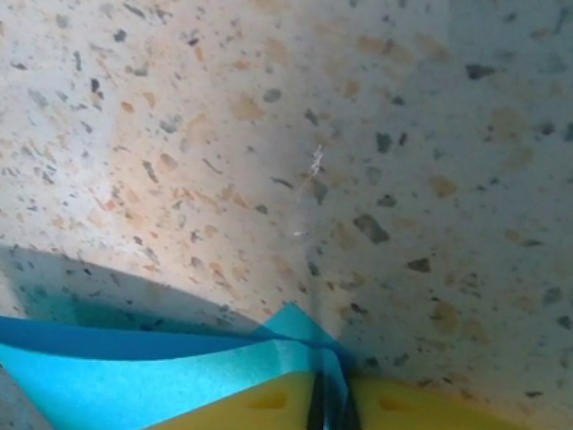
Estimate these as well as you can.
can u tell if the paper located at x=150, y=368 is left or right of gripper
The paper located at x=150, y=368? left.
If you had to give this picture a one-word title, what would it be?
Speckles
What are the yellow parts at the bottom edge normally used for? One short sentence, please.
They look like gripper fingers, which are used to grasp and hold things.
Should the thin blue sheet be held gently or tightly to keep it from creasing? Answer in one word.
Gently
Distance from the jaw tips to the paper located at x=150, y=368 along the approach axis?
Something like 1.0 cm.
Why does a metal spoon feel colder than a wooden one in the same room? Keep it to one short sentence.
Metal conducts heat away from your hand faster than wood does.
